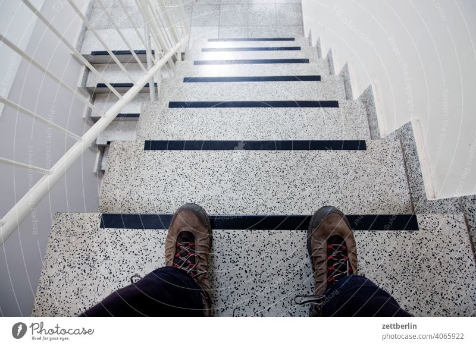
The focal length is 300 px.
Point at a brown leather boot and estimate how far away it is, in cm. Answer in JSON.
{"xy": [190, 246], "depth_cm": 74.7}
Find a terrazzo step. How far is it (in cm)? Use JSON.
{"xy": [256, 176], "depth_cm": 81.8}
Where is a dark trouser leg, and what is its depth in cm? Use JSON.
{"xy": [154, 296], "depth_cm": 55.8}
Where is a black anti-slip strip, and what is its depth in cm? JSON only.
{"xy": [255, 221], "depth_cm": 73.0}
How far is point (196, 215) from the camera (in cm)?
73.8
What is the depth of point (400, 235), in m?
0.704
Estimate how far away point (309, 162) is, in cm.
82.7
